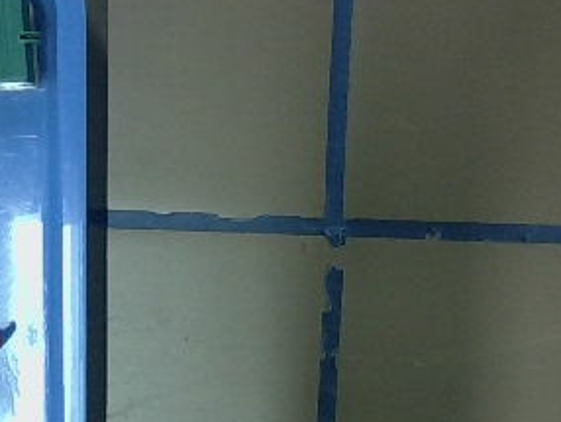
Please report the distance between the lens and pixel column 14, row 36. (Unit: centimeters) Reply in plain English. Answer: 45 cm.
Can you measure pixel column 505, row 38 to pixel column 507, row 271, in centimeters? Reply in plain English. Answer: 12 cm or so.
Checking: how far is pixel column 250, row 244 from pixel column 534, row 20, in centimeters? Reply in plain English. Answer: Somewhere around 19 cm.
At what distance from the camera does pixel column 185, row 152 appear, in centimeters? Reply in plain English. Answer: Close to 49 cm.
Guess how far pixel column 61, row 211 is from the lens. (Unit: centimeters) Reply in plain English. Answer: Roughly 47 cm.
